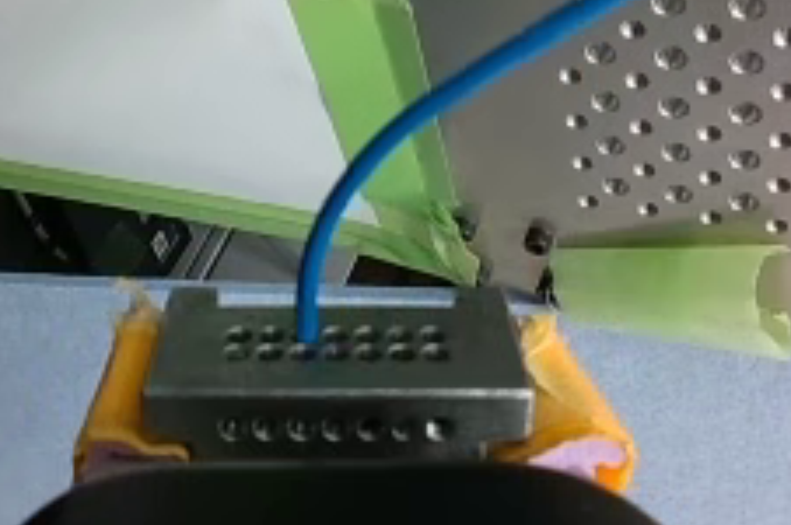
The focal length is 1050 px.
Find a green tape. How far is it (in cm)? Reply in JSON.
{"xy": [673, 292], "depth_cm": 36.8}
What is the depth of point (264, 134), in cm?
42.0
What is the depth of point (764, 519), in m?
0.498
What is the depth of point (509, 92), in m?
0.341
